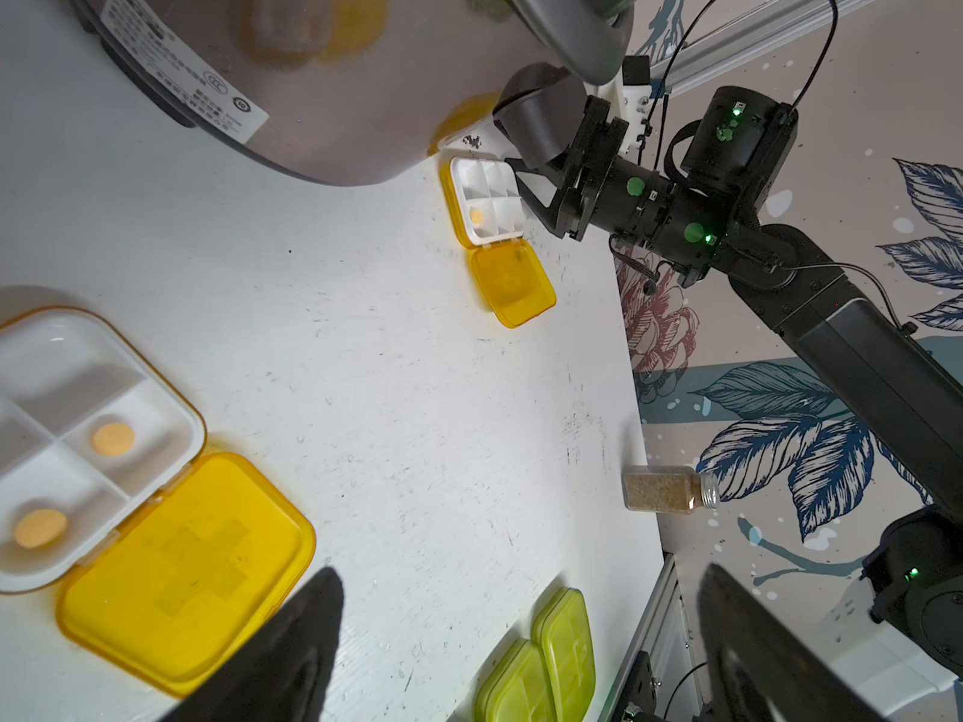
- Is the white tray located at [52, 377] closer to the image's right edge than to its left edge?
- No.
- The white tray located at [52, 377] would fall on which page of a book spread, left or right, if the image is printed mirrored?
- Right.
